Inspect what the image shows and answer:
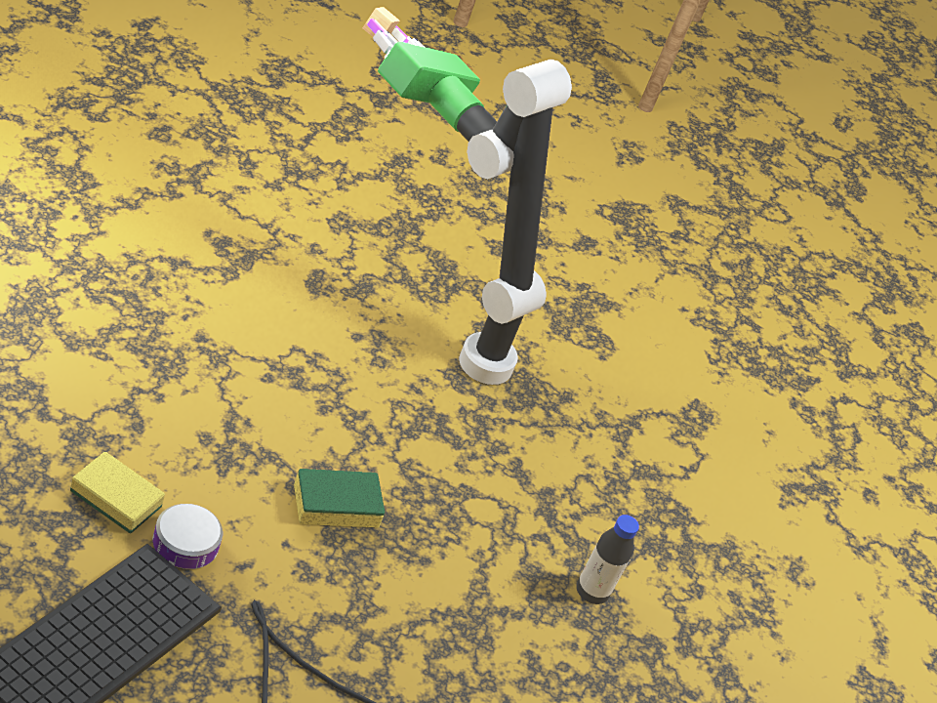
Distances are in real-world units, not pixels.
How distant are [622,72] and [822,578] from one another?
1.192 m

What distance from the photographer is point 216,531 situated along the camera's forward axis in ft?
7.472

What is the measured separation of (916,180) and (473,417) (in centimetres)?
123.6

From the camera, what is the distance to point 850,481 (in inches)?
107.92

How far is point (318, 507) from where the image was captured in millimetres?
2358

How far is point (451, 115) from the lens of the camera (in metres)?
2.512

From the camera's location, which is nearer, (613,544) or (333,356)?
(613,544)

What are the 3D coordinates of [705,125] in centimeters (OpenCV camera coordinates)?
(44.0, -42.0, 333.2)

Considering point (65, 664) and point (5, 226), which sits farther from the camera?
point (5, 226)

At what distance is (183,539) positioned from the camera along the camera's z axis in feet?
7.393

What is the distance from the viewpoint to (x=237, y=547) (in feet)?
7.594

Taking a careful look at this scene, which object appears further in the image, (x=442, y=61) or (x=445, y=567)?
(x=442, y=61)

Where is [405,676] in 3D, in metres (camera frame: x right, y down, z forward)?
(-0.079, 0.407, 2.245)

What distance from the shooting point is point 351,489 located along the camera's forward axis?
7.864 feet

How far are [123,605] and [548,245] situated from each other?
1059 millimetres

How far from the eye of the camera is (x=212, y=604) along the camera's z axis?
2221 mm

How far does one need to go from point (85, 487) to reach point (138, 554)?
115mm
